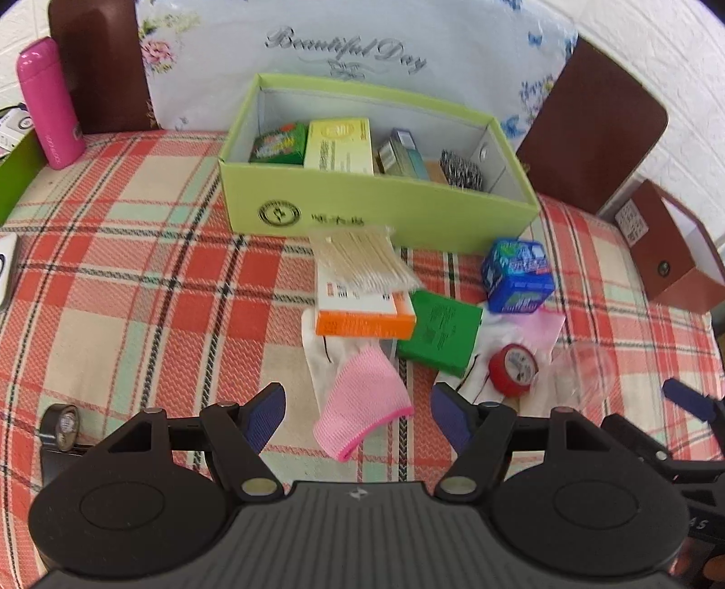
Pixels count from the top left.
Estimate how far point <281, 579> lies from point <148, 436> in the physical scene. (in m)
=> around 0.063 m
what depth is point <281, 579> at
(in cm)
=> around 3.7 cm
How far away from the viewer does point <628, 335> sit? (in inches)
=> around 13.7 in
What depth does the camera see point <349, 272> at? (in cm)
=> around 23.8 cm
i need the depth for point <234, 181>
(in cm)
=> around 23.3 cm
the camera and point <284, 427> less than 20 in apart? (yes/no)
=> yes
